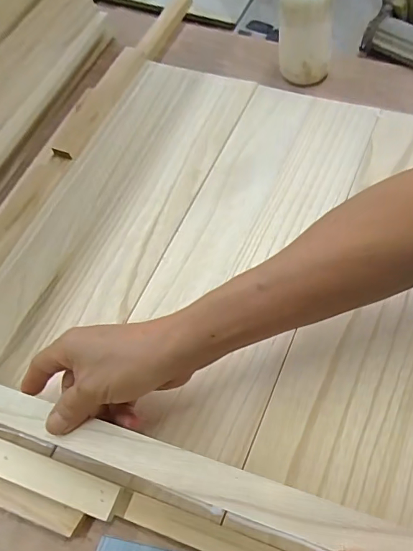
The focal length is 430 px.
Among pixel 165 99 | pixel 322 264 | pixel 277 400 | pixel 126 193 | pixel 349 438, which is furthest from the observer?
pixel 165 99

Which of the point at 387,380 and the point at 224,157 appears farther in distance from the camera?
the point at 224,157

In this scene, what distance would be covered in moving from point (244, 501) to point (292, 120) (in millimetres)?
432

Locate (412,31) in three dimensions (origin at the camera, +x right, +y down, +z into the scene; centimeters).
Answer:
(26.1, -29.1, 56.1)

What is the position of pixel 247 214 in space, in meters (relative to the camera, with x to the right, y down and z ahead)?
(0.049, -0.056, 0.464)

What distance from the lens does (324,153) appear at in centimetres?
49.2

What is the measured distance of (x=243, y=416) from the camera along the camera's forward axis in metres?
0.340

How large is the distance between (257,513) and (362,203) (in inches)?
8.37

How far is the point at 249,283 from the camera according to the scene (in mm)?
289

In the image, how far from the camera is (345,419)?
32.2 centimetres

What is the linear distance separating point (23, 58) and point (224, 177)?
11.35 inches

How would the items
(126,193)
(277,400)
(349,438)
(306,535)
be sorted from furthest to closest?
1. (126,193)
2. (277,400)
3. (349,438)
4. (306,535)

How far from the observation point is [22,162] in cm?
58.8

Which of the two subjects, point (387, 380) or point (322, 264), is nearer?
point (322, 264)

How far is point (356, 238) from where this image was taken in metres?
0.274

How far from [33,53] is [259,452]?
1.777 feet

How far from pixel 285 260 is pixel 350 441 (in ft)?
0.508

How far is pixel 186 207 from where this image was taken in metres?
0.485

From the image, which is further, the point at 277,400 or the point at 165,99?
the point at 165,99

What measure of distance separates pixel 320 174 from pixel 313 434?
0.923ft

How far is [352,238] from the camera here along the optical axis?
275mm

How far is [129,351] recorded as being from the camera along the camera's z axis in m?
0.288

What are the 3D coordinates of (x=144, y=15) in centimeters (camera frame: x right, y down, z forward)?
(-7.5, -37.1, 76.2)
